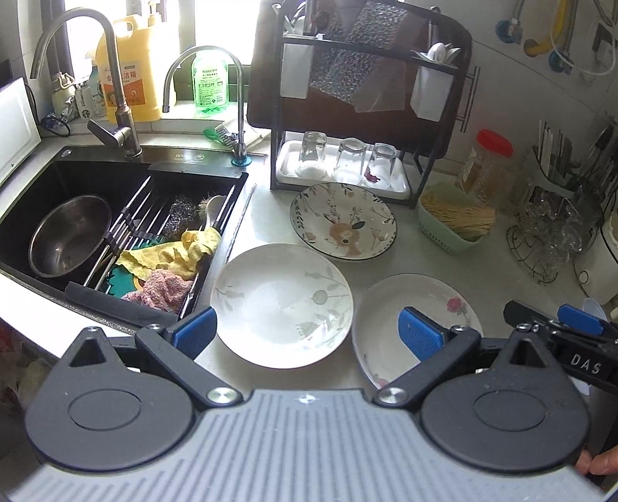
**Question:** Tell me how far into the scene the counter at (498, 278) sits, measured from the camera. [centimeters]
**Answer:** 47.0 centimeters, roughly.

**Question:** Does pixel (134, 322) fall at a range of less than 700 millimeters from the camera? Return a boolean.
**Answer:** true

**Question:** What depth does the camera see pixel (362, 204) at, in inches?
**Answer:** 21.3 inches from the camera.

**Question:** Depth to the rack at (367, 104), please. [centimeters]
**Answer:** The camera is 43.6 centimeters from the rack at (367, 104).

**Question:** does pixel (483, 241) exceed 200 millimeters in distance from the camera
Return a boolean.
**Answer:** true

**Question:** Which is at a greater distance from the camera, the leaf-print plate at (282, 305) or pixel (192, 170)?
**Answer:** Pixel (192, 170) is further away.

